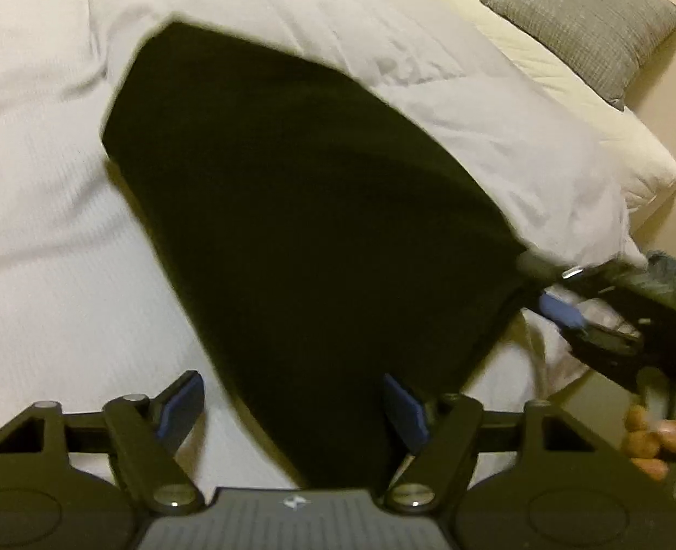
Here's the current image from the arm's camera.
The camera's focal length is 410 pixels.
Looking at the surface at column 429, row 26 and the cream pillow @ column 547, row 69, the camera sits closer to the surface at column 429, row 26.
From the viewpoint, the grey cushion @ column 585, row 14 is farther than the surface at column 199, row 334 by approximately 48.6 centimeters.
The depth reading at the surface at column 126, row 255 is 18.9 centimeters.
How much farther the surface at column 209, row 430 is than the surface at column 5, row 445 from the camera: 9.8 centimeters.
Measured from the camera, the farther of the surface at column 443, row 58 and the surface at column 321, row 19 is the surface at column 443, row 58.
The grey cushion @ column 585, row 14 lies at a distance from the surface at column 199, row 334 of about 103.7 centimeters.
